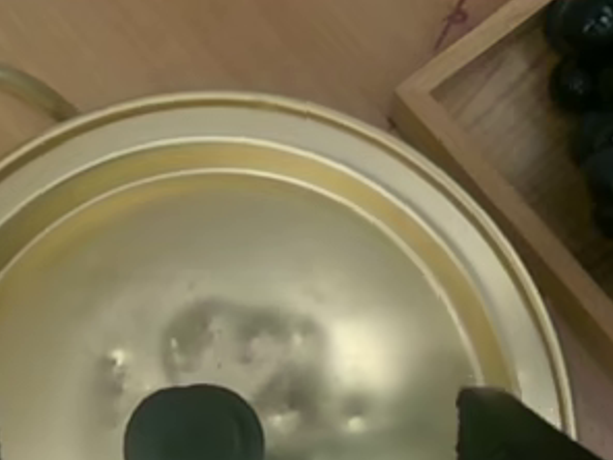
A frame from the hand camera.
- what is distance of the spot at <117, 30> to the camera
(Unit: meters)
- Roughly 0.296 meters from the viewpoint.
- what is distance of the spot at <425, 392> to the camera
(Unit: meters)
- Roughly 0.190 meters from the viewpoint.
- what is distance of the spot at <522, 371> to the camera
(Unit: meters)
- Roughly 0.187 meters from the viewpoint.
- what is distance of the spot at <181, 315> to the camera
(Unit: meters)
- Roughly 0.194 meters from the viewpoint.
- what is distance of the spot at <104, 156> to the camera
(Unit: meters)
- Roughly 0.204 meters from the viewpoint.
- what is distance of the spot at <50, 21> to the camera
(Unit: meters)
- Roughly 0.298 meters from the viewpoint.
